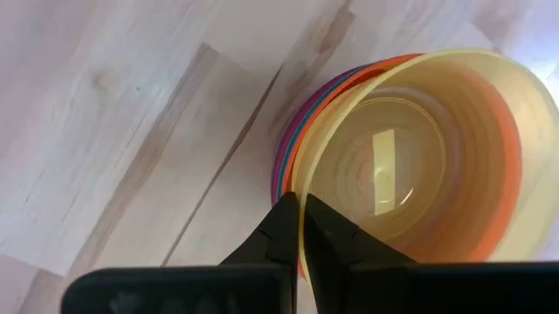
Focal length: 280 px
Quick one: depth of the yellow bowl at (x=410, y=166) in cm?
15.0 cm
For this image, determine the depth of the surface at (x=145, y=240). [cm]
16.8 cm
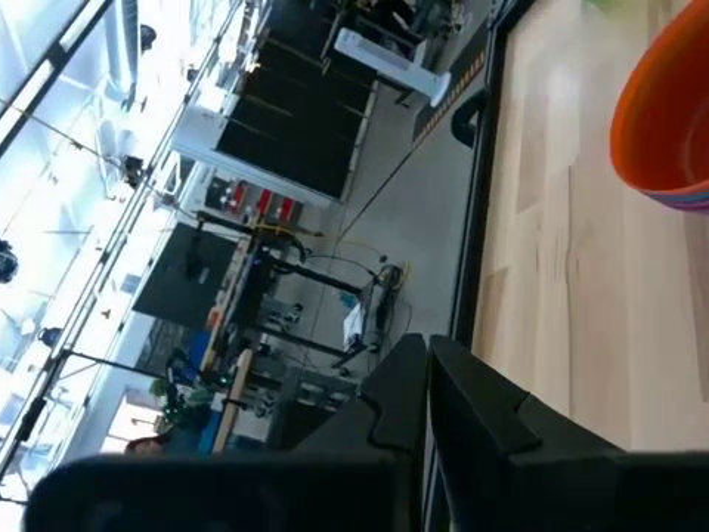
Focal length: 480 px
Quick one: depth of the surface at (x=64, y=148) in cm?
418.5 cm
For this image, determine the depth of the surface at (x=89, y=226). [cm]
464.2 cm
